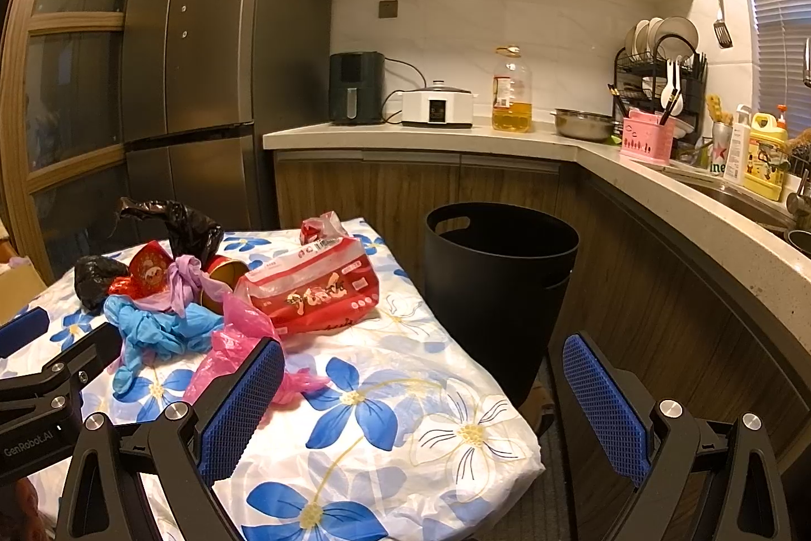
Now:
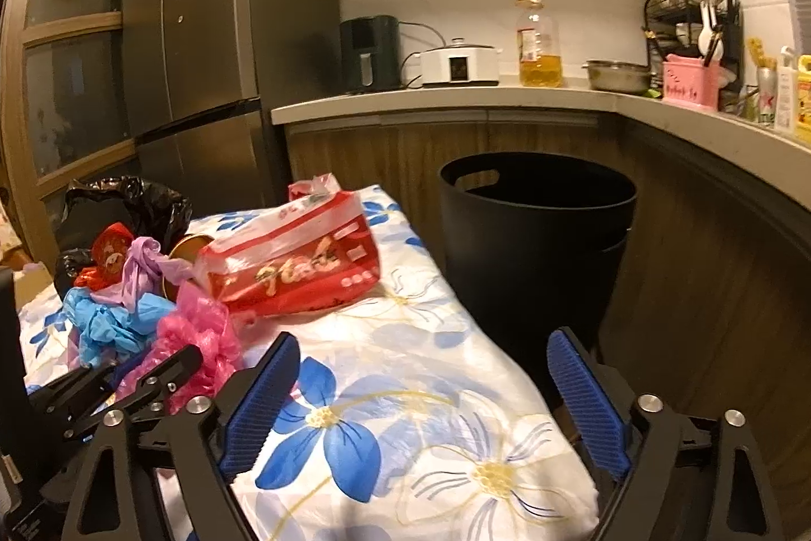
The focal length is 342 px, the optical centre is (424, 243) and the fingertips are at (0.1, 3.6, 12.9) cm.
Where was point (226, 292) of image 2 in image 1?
[266, 311]
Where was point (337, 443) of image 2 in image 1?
[365, 414]
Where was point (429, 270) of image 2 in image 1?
[414, 297]
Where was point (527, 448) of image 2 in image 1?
[491, 414]
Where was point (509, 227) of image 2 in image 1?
[479, 269]
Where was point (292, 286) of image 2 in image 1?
[315, 308]
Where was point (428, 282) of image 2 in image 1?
[415, 306]
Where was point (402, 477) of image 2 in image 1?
[412, 433]
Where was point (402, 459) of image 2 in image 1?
[411, 422]
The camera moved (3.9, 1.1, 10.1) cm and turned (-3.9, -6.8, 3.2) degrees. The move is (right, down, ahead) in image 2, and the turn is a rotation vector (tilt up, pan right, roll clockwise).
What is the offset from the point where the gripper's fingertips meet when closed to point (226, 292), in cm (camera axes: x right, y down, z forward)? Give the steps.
In image 1: (266, 311)
Lens distortion: too large to triangulate
Estimated depth ≈ 22.9 cm
Right of the camera ≈ -15.1 cm
Down from the camera ≈ 3.8 cm
From the fingertips = (right, down, depth) - fingertips = (-15.1, 3.8, 22.9) - (0.1, 3.6, 12.9) = (-15.2, 0.2, 10.0) cm
Between the fingers? no
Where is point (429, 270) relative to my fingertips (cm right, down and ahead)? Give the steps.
In image 1: (414, 297)
Lens distortion: small
Corrected for the turn = (414, 297) rotated by (3.9, 6.8, -3.2) degrees = (457, 273)
Disparity in x = 457 - 429 = 28 px
Pixels from centre = 457 - 424 = 33 px
Depth = (focal length × move right - pixels from centre × move ahead) / disparity = (342 × 3.9 - 33 × 10.1) / 28 = (1333.8 - 333.3) / 28 = 1000.5 / 28 = 35.7 cm
Right of the camera = (x - centre x) × depth / focal length = (429 - 424) × 35.7 / 342 = 0.5 cm
Down from the camera = (y - centre y) × depth / focal length = (270 - 243) × 35.7 / 342 = 2.8 cm
From the fingertips = (right, down, depth) - fingertips = (0.5, 2.8, 35.7) - (0.1, 3.6, 12.9) = (0.4, -0.8, 22.8) cm
Between the fingers? no
